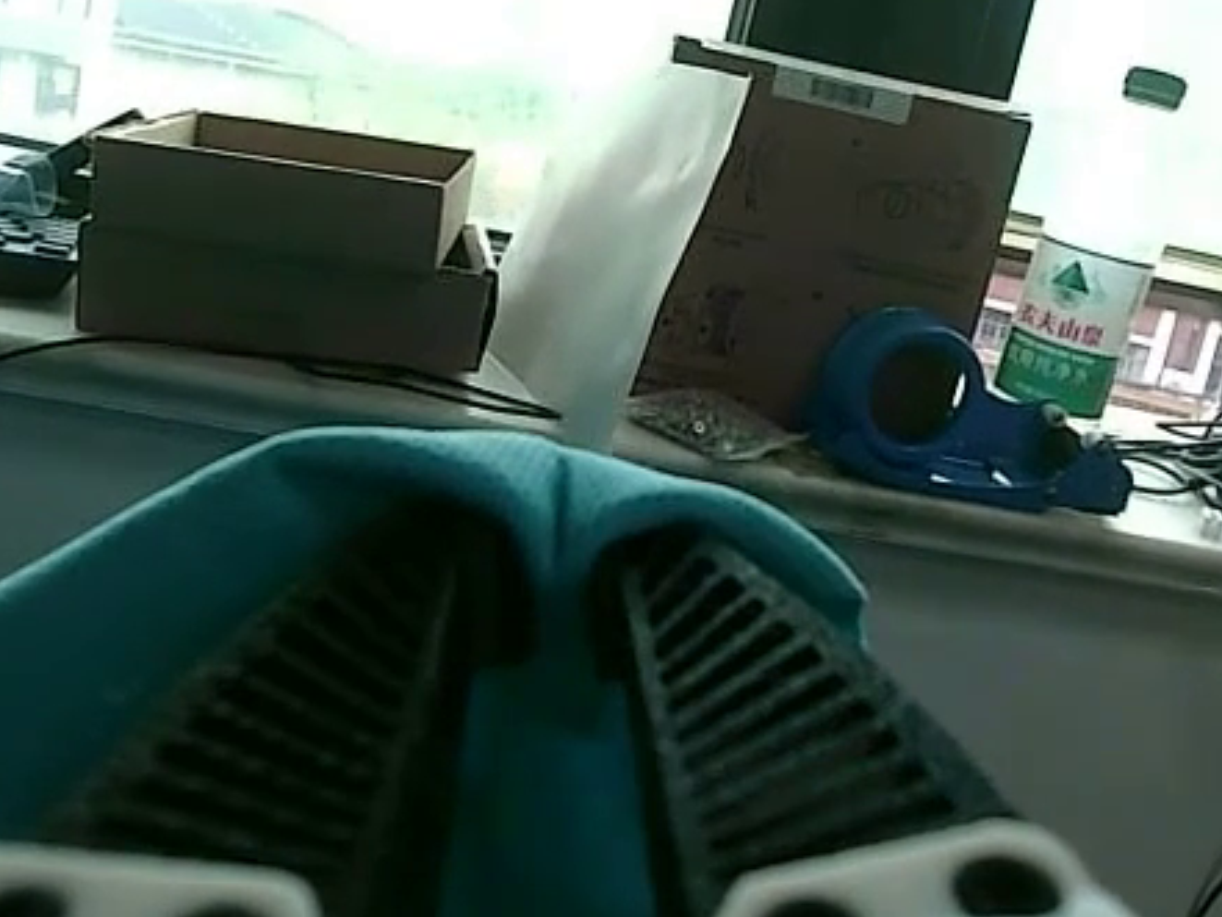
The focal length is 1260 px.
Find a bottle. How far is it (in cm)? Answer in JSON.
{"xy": [1101, 239], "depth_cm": 59.5}
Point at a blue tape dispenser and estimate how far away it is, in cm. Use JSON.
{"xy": [996, 452], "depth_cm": 58.1}
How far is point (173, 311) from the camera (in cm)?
52.8
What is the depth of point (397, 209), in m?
0.53
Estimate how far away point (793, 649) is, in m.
0.10
